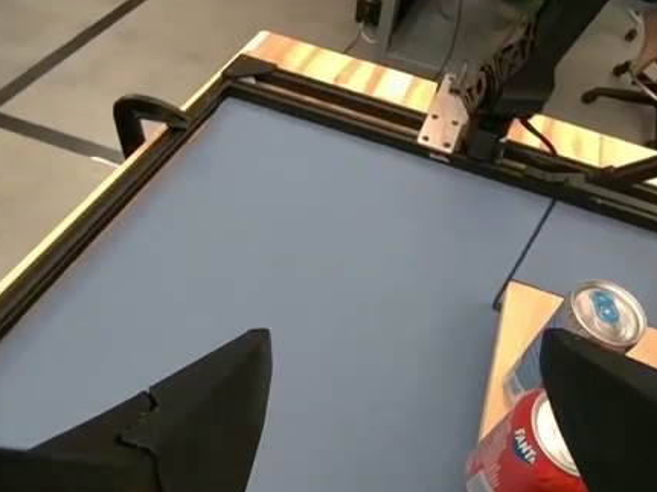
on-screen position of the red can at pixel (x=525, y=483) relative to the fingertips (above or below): Below.
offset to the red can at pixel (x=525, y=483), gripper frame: Right: 8.7 cm, then down: 16.8 cm, then forward: 13.6 cm.
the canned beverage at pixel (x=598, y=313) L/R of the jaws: Right.
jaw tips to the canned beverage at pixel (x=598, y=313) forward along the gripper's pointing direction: 20.3 cm.
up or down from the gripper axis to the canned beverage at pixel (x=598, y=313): Down.
